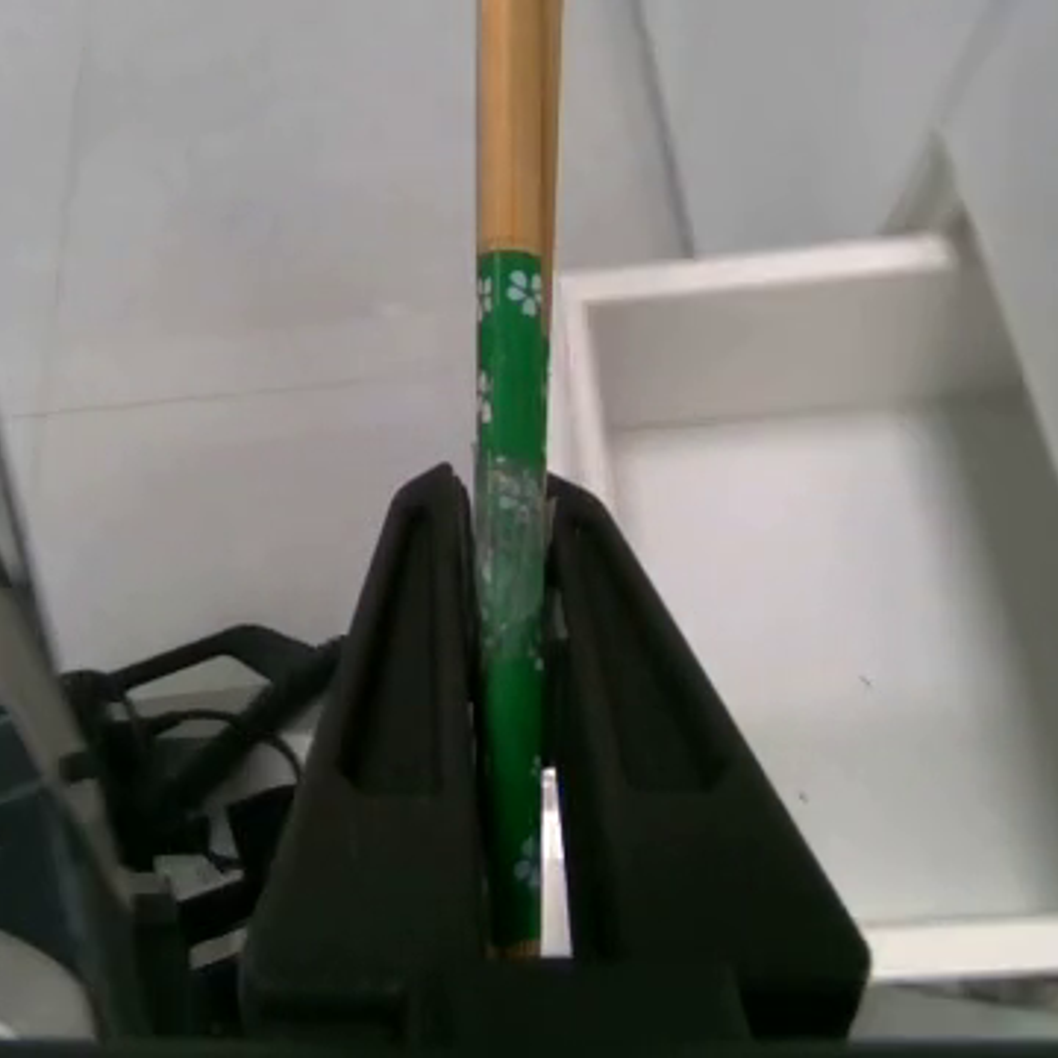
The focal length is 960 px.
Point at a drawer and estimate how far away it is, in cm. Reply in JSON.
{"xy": [797, 430], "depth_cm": 56.9}
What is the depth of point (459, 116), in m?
1.165
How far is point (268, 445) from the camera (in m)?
1.052
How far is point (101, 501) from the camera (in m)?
1.068
